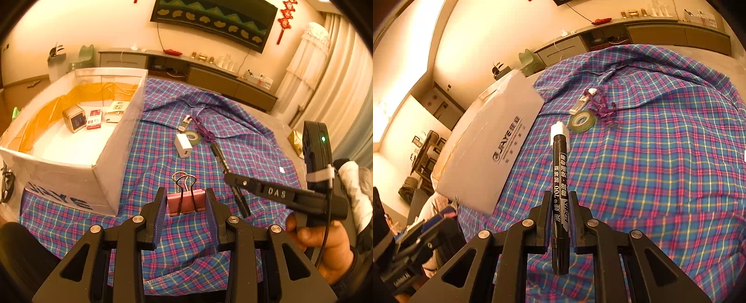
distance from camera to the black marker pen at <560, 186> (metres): 0.122
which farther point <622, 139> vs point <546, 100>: point <546, 100>
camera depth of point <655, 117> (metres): 0.175
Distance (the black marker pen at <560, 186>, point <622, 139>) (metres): 0.120
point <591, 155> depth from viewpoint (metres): 0.203
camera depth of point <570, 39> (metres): 1.115
